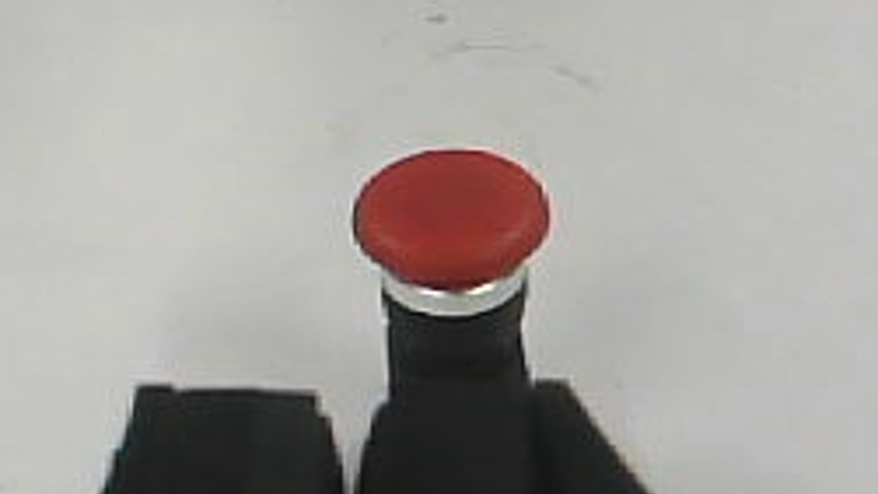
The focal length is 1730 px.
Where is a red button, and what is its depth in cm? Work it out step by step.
Pixel: (449, 215)
Edges: (355, 220), (547, 220)
Size in pixels = 547 - 355 = 192 px
Actual size ≈ 3.6 cm
Distance from the camera = focal length * actual size / size in pixels = 1730 * 3.6 / 192 = 32.4 cm
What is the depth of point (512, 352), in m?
0.34
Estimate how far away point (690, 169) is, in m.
0.45
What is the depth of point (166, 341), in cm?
40.8
